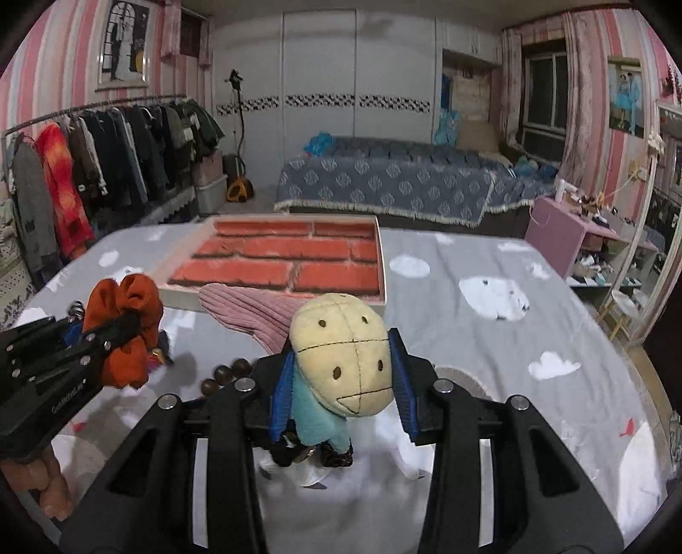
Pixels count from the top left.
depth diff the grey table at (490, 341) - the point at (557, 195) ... -40.1 inches
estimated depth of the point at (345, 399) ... 3.7 inches
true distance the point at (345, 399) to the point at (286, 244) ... 14.8 inches
